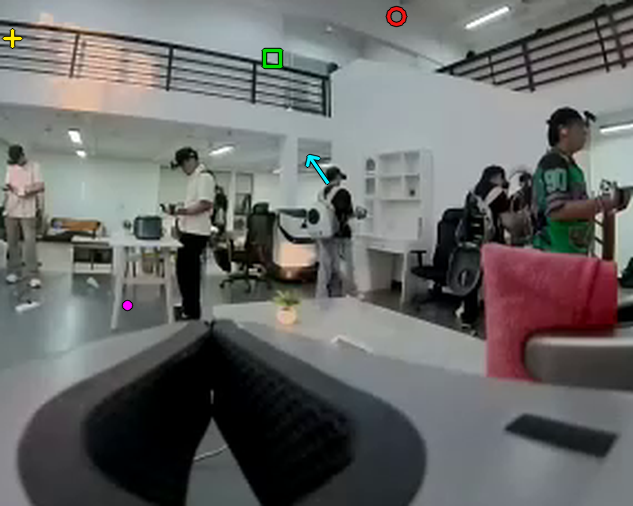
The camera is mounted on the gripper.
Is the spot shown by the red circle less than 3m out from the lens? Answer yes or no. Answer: No.
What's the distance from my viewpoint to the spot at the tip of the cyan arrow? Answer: Approximately 5.63m.
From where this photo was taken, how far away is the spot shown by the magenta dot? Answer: Approximately 3.03m.
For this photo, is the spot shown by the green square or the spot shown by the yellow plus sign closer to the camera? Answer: The spot shown by the yellow plus sign.
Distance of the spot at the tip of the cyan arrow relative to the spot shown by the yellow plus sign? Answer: Approximately 4.94m.
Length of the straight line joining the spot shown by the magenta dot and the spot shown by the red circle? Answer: Approximately 6.52m.
